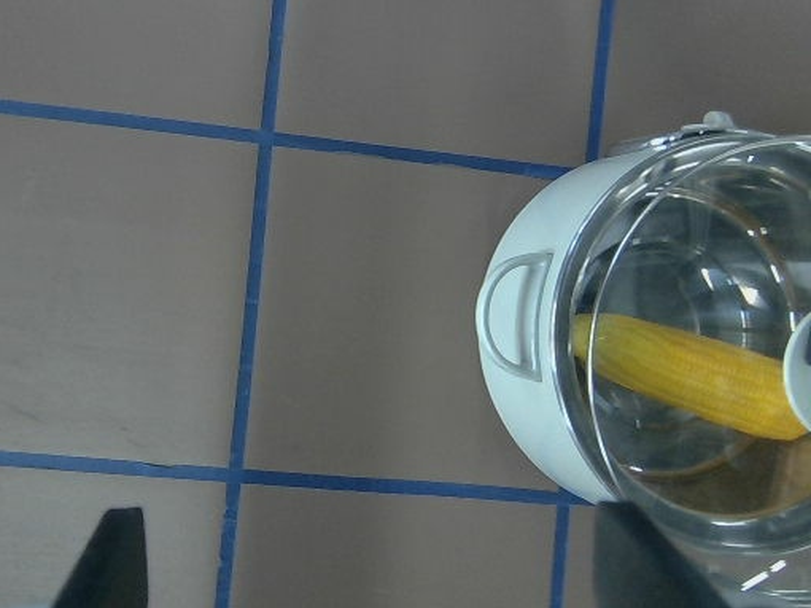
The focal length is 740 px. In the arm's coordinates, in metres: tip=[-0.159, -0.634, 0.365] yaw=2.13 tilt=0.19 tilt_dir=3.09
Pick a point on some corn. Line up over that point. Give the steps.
Corn: pixel (717, 381)
Spot straight below the gripper: (268, 366)
Error right in the picture ~ 0.278 m
Error up in the picture ~ -0.006 m
Picture right, in the arm's axes = (cos(yaw), sin(yaw)) = (cos(2.13), sin(2.13)) = (-0.531, 0.848)
Picture up, in the arm's axes = (-sin(yaw), cos(yaw)) = (-0.848, -0.531)
Move = error right * picture right + error up * picture up = 0.278 * (-0.531, 0.848) + (-0.006) * (-0.848, -0.531) = (-0.143, 0.239) m
Target = tip + move = (-0.159, -0.634) + (-0.143, 0.239) = (-0.302, -0.395) m
Distance to move = sqrt((-0.143)**2 + 0.239**2) = 0.279 m
Lined up before moving (within 0.02 m)? 0.279 >= 0.02, so no
